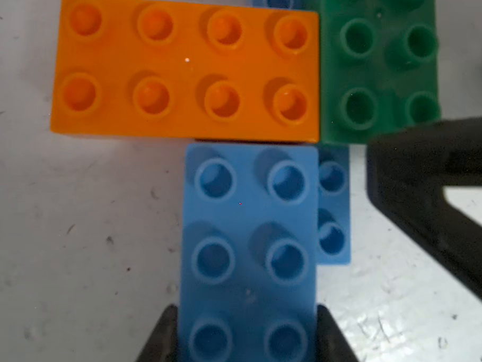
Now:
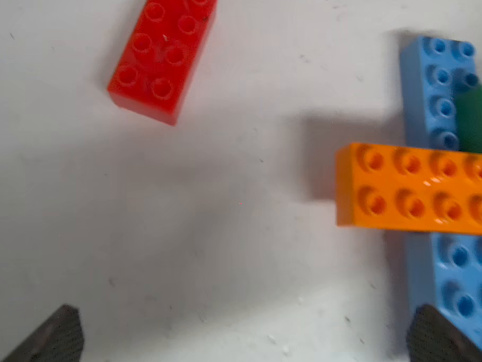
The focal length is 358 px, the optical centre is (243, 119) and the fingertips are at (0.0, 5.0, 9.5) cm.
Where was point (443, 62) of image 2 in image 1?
out of view
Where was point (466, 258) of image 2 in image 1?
[230, 182]
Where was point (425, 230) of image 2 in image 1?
[174, 138]
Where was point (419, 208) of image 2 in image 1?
[160, 101]
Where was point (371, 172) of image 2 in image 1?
[79, 40]
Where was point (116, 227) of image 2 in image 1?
out of view
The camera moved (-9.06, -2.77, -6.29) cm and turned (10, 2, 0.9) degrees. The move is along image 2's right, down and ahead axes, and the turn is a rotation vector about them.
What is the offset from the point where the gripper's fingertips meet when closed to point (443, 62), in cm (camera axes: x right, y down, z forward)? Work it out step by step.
In image 1: out of view, so can't triangulate
Depth by eye ≈ 18.9 cm
Right of the camera ≈ 10.6 cm
Down from the camera ≈ -2.8 cm
From the fingertips = (right, down, depth) - fingertips = (10.6, -2.8, 18.9) - (0.0, 5.0, 9.5) = (10.6, -7.8, 9.4) cm
Between the fingers? no
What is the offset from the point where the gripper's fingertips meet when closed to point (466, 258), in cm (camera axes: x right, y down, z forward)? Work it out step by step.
In image 1: (230, 182)
Lens distortion: small
Without the rotation = (230, 182) rotated by (-10, -2, -0.9) degrees = (218, 250)
Parallax in x = 218 - 466 = -248 px
Pixels from centre = 218 - 243 = -25 px
Depth = (focal length * move right - pixels from centre * move ahead) / parallax = (358 * (-9.06) - (-25) * (-6.29)) / (-248) = (-3243.48 - 157.25) / (-248) = -3400.73 / (-248) = 13.7 cm
Right of the camera ≈ 8.5 cm
Down from the camera ≈ 5.0 cm
From the fingertips = (right, down, depth) - fingertips = (8.5, 5.0, 13.7) - (0.0, 5.0, 9.5) = (8.5, 0.0, 4.2) cm
Between the fingers? no
